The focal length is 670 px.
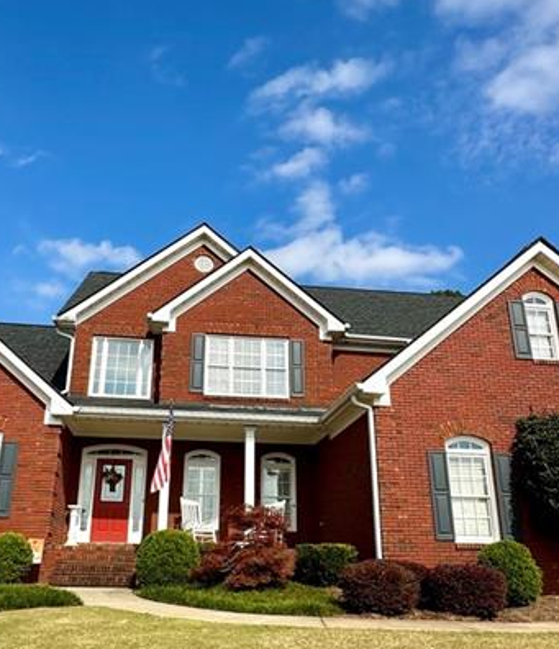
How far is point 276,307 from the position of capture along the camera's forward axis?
67.1 feet

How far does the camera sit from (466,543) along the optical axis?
14.4m

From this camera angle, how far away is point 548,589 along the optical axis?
14432 millimetres

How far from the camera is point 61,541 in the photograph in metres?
17.0

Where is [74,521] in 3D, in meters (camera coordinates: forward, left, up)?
(18.08, 5.57, -5.32)

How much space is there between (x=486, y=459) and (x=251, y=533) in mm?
5489

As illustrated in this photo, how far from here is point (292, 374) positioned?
65.4 feet

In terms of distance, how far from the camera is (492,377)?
15726 mm

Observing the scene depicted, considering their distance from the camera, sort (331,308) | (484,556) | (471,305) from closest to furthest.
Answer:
(484,556) → (471,305) → (331,308)

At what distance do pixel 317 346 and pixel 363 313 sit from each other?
11.3ft

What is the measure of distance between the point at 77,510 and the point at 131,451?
2.14m

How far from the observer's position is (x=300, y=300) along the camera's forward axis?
20.6 metres

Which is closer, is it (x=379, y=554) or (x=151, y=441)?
(x=379, y=554)

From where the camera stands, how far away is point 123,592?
13677 millimetres

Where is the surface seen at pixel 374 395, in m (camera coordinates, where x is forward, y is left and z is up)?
(14.78, -2.01, -1.53)

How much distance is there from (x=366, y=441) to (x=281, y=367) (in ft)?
17.3

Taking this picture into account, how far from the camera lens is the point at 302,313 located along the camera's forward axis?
20.6 meters

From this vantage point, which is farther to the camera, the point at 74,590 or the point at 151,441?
the point at 151,441

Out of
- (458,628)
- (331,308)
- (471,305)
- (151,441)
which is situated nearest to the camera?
(458,628)

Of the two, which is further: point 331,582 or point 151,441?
point 151,441

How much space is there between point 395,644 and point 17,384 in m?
11.3

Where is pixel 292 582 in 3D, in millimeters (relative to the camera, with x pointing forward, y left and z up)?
(13832, -216, -5157)

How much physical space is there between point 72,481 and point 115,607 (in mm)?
7374
